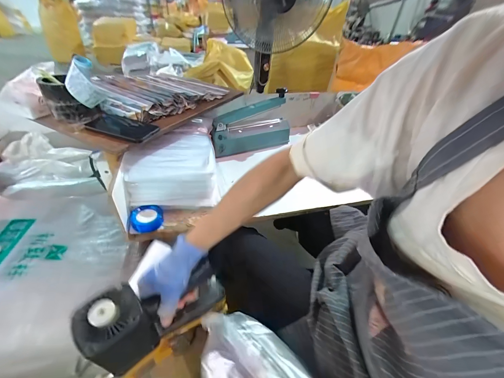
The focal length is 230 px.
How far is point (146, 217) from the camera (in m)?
0.505
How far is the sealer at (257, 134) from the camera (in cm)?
77.6
